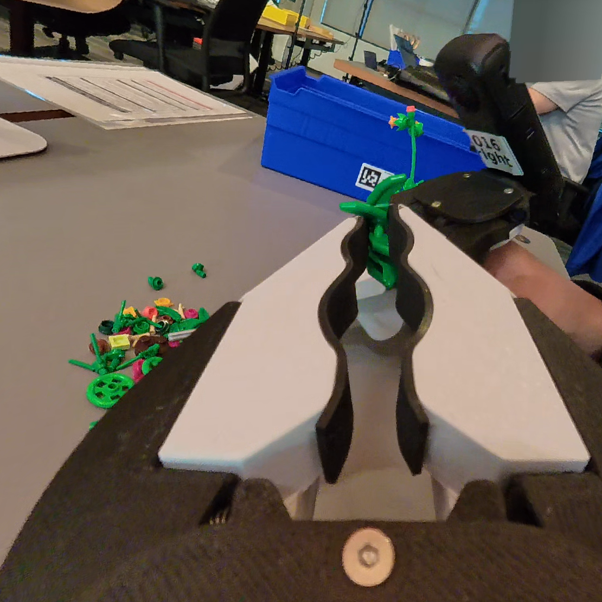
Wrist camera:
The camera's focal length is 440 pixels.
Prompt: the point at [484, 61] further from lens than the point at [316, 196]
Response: no

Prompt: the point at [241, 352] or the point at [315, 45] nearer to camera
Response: point at [241, 352]

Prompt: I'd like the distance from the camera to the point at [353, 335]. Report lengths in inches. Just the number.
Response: 11.7

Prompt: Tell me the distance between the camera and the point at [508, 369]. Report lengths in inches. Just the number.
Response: 3.0

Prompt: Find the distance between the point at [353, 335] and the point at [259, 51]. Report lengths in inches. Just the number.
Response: 169.3

